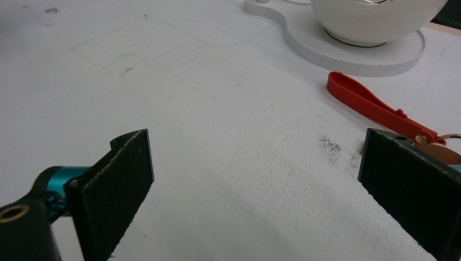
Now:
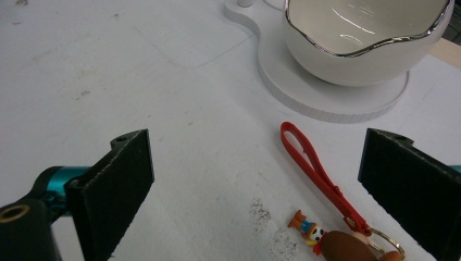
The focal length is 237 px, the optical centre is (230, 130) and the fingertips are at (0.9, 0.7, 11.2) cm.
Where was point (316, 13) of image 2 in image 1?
out of view
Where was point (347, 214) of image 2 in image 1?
[416, 132]
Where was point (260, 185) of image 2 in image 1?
[321, 125]
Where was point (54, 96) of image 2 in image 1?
[98, 73]
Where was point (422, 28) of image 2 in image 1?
out of view
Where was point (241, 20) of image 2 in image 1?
[263, 12]
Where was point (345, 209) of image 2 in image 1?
[413, 128]
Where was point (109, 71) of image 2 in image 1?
[148, 53]
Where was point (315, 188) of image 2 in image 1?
[374, 124]
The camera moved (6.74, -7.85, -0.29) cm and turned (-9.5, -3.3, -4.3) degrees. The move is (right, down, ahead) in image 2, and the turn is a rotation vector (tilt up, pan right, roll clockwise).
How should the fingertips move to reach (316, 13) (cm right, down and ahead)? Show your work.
Same point in image 1: out of view, so can't triangulate
Depth ≈ 25.6 cm
Right of the camera = (x − centre x) × depth ÷ focal length = (316 − 230) × 25.6 ÷ 237 = 9.3 cm
Down from the camera = (y − centre y) × depth ÷ focal length = (13 − 130) × 25.6 ÷ 237 = -12.6 cm
From the fingertips = (right, down, depth) − fingertips = (9.3, -12.6, 25.6) − (0.9, 0.7, 11.2) = (8.4, -13.3, 14.4) cm
Is that point where the fingertips would close? no
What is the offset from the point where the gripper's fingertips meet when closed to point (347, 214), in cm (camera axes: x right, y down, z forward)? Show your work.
Same point in image 1: (416, 132)
Lens distortion: small
With the camera's turn undone = (416, 132) rotated by (9.5, 3.3, 4.3) degrees = (441, 107)
Shift in y = 107 − 214 = -107 px
Pixels from centre = 107 − 130 = -23 px
Depth = (focal length × move down − pixels from centre × move ahead) ÷ shift = (237 × (-7.85) − (-23) × (-0.29)) ÷ (-107) = (-1860.45 − 6.67) ÷ (-107) = -1867.12 ÷ (-107) = 17.4 cm
Right of the camera = (x − centre x) × depth ÷ focal length = (347 − 230) × 17.4 ÷ 237 = 8.6 cm
Down from the camera = (y − centre y) × depth ÷ focal length = (214 − 130) × 17.4 ÷ 237 = 6.2 cm
From the fingertips = (right, down, depth) − fingertips = (8.6, 6.2, 17.4) − (0.9, 0.7, 11.2) = (7.7, 5.5, 6.2) cm
Is that point where the fingertips would close? no
